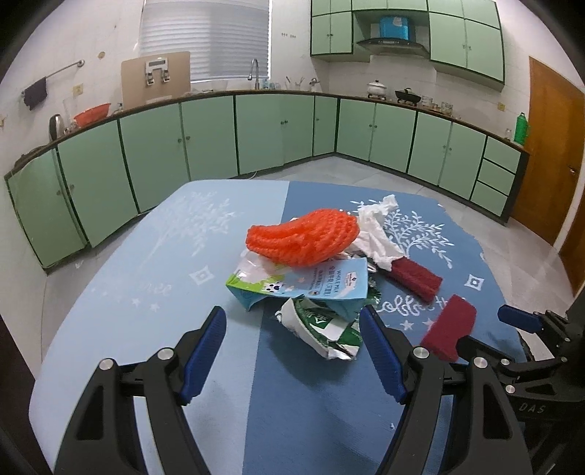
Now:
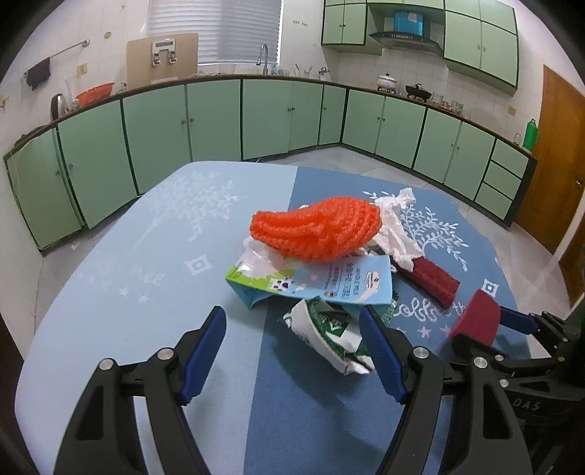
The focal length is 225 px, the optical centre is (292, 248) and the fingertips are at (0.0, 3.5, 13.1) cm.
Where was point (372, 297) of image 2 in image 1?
[349, 293]
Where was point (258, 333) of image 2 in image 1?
[255, 330]
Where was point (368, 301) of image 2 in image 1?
[346, 297]
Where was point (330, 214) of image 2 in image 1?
[310, 226]
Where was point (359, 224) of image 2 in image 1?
[336, 232]
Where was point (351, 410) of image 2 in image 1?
[337, 395]
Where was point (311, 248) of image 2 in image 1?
[296, 255]
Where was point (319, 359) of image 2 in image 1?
[305, 347]
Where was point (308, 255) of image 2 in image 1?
[294, 261]
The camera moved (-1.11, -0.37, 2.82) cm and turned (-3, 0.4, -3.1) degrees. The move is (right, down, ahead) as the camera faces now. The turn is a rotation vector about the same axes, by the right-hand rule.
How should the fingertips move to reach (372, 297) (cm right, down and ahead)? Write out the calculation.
In image 1: (349, 293)
Lens distortion: too large to triangulate
Depth by eye ~ 13.4 cm
Right of the camera ~ 5.0 cm
Down from the camera ~ 3.1 cm
Offset = (right, down, depth) - fingertips = (5.0, 3.1, 13.4) - (0.0, 3.5, 13.1) = (5.0, -0.4, 0.3) cm
Between the fingers? no
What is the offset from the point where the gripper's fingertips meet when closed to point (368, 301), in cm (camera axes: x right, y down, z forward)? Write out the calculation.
In image 1: (346, 297)
Lens distortion: too large to triangulate
Depth by eye ~ 13.1 cm
Right of the camera ~ 4.7 cm
Down from the camera ~ 3.3 cm
Offset = (right, down, depth) - fingertips = (4.7, 3.3, 13.1) - (0.0, 3.5, 13.1) = (4.7, -0.2, 0.0) cm
Between the fingers? maybe
